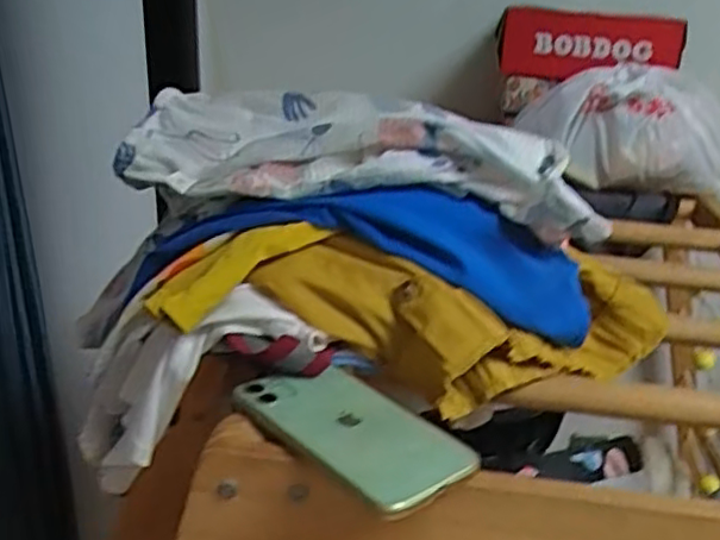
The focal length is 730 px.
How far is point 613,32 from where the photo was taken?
1.281m

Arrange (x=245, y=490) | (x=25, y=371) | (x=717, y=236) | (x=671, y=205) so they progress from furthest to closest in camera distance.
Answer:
(x=25, y=371) → (x=671, y=205) → (x=717, y=236) → (x=245, y=490)

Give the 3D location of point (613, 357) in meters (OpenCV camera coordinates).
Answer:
(0.212, 0.073, 0.610)

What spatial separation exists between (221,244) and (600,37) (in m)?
0.954

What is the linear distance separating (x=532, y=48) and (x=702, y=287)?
0.630m

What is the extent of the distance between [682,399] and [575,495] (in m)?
0.175

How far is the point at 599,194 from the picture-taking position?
1043 mm

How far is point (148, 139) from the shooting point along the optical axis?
0.611m

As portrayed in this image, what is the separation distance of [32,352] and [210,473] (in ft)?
3.427

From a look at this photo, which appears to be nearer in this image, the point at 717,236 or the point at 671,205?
the point at 717,236

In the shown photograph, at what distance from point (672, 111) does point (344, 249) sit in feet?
2.272

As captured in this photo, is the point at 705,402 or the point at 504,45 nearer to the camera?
the point at 705,402

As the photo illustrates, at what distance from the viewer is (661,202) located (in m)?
1.056

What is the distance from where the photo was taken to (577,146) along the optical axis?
1.053 m

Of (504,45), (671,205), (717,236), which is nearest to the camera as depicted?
(717,236)

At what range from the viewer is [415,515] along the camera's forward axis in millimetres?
412

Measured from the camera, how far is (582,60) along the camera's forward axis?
1227 millimetres

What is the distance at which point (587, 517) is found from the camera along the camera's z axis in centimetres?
40.1

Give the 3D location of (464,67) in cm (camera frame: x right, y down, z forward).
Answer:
(20.2, -39.1, 141.2)

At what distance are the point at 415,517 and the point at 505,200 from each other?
0.822 ft

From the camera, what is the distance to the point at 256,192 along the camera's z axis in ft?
1.853

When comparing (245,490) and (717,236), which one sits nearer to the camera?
(245,490)

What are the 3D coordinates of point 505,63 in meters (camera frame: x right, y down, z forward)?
(0.253, -0.360, 1.274)
